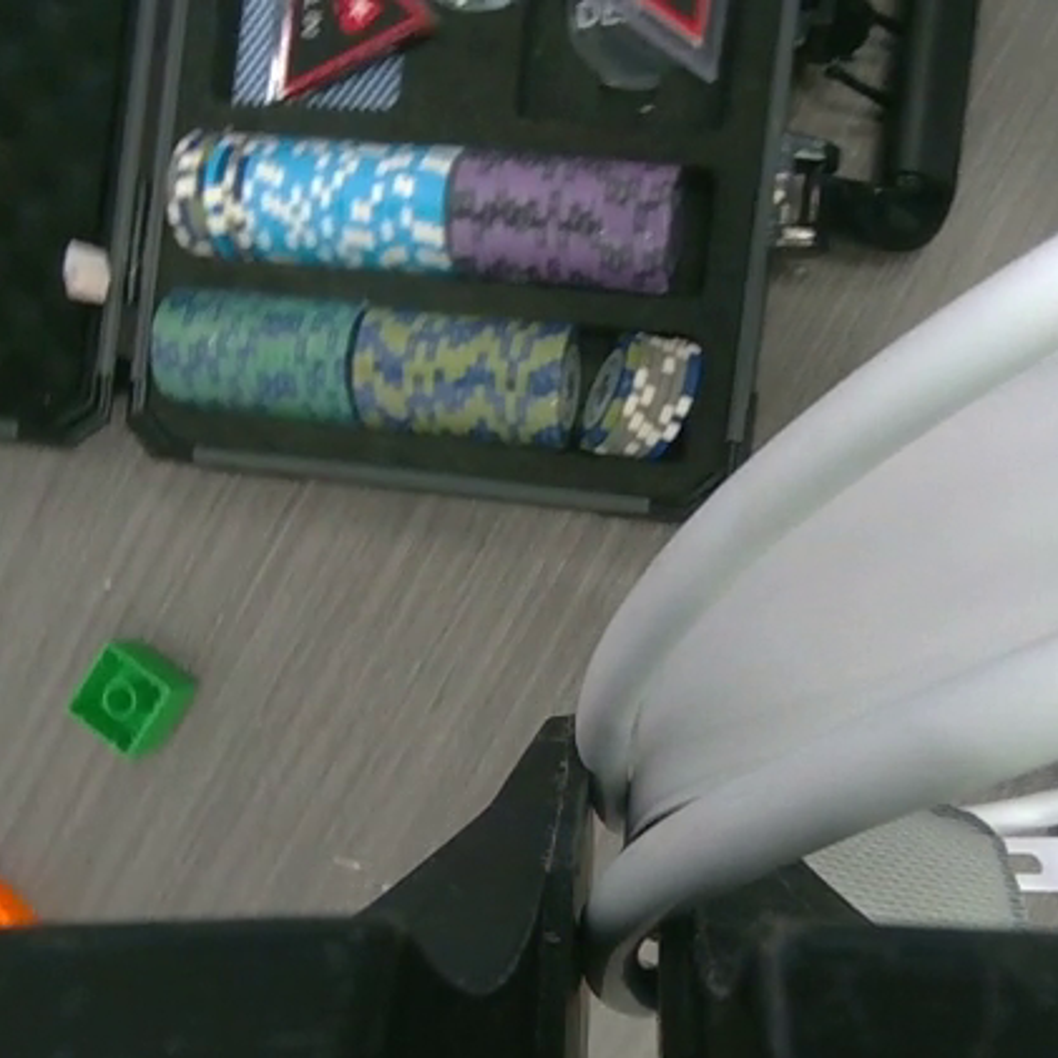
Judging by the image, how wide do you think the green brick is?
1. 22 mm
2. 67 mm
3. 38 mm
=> 3
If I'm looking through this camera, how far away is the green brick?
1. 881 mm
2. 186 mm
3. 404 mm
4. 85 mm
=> 3
